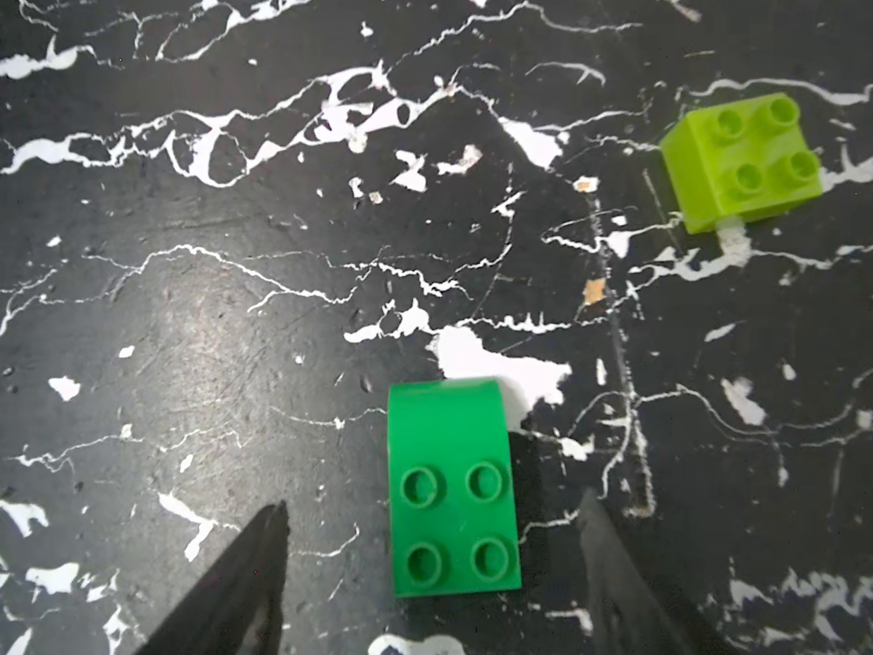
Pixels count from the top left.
The dark green lego brick at pixel [454, 523] has a width of 3.0 cm.
